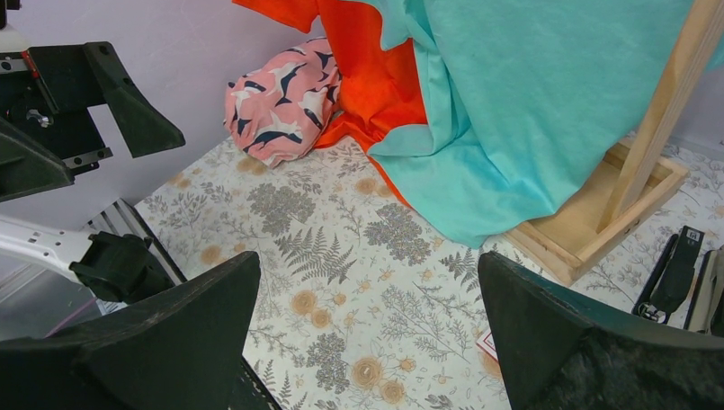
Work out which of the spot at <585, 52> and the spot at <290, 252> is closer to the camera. the spot at <585, 52>
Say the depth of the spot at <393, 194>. 68.2 cm
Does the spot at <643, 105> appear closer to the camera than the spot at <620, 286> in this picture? yes
